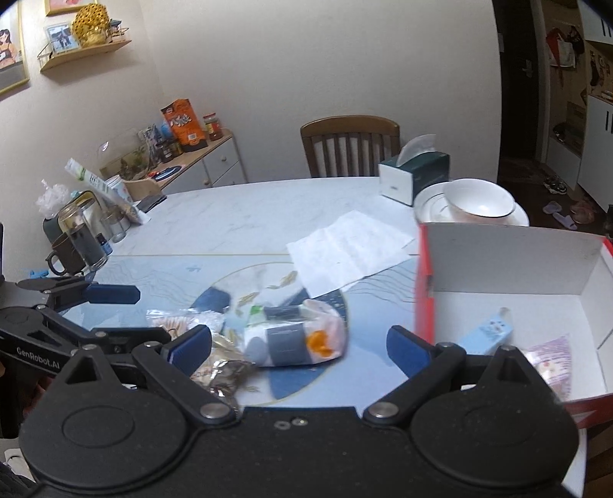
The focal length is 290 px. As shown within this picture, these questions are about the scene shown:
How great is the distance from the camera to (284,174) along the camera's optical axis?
1.416 metres

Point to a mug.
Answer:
[66,256]

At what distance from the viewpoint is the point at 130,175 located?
98.4cm

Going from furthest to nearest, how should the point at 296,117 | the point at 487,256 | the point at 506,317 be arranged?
the point at 296,117 → the point at 487,256 → the point at 506,317

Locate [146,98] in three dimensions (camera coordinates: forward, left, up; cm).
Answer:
(110.3, 77.5, 81.7)

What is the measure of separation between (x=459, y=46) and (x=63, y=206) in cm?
156.6

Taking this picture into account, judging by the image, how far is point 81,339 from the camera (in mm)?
125

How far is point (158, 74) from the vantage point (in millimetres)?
1140

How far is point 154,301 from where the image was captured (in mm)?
458

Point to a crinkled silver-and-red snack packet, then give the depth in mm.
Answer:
[224,374], 281 mm

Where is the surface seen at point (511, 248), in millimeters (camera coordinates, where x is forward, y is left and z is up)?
(277, -255, 16)

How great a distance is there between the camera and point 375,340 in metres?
0.322

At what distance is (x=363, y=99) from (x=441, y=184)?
82.7cm

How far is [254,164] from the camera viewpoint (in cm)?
141.7

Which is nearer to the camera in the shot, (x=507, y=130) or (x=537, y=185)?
(x=537, y=185)

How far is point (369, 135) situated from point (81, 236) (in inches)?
44.54

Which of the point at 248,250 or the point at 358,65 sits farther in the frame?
the point at 358,65

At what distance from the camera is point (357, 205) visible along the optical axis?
0.566m

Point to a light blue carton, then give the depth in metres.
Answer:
(487, 335), 0.251 metres

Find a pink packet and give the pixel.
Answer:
(548, 364)

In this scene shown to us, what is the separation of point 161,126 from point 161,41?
492mm
